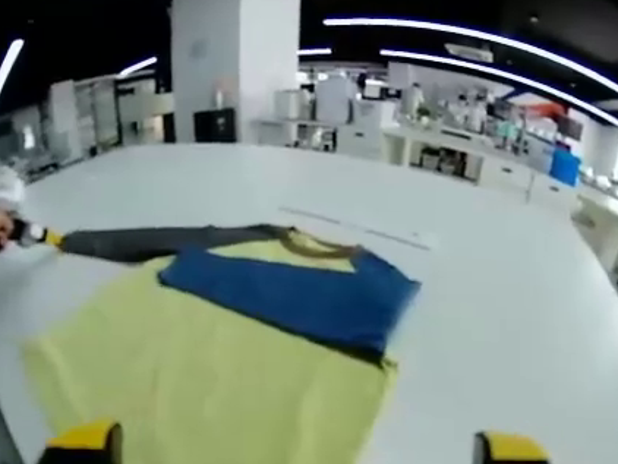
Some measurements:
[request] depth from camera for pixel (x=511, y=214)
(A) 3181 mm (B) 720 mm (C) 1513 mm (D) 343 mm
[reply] (B) 720 mm
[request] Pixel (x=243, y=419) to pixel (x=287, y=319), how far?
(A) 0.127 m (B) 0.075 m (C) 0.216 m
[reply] (A) 0.127 m
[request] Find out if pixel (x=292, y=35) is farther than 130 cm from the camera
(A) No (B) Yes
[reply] (B) Yes
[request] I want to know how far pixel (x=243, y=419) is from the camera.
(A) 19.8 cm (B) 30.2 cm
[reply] (A) 19.8 cm
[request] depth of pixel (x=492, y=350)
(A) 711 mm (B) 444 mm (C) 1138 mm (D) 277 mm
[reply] (D) 277 mm
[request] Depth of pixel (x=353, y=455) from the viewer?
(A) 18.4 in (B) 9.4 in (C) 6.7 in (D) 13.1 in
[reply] (C) 6.7 in
